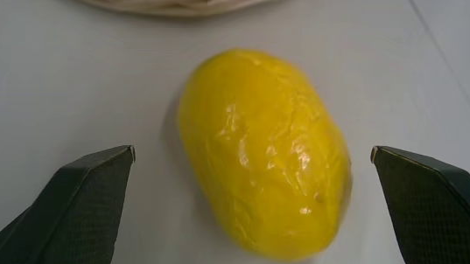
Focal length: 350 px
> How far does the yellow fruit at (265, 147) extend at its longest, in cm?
7 centimetres
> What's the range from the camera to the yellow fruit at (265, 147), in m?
0.09 metres
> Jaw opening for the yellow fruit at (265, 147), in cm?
4 centimetres
